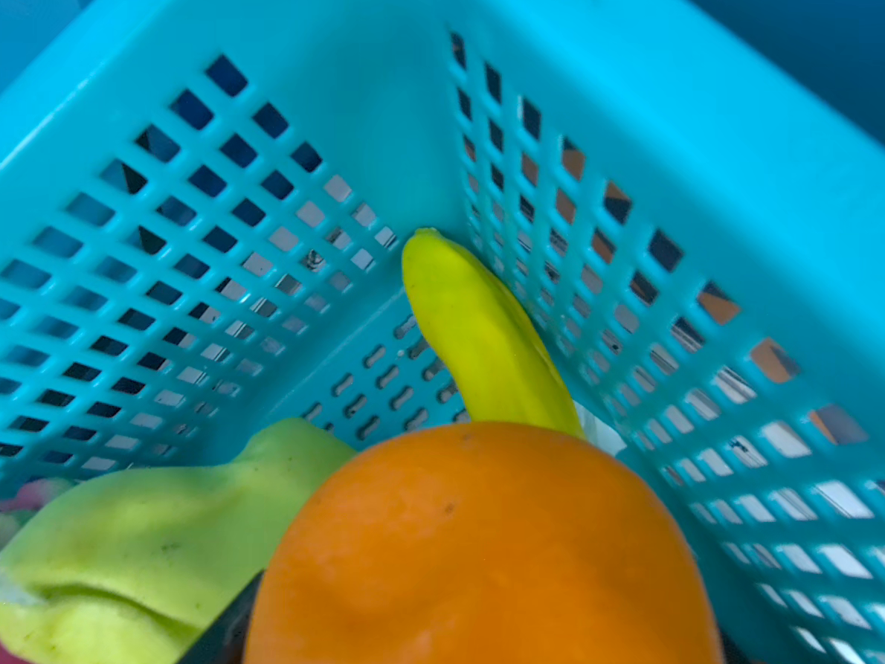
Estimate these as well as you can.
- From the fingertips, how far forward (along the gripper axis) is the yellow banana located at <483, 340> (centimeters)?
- ~6.2 cm
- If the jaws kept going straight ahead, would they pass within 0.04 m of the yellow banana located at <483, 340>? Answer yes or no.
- yes
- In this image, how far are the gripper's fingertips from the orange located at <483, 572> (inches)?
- ~1.6 in
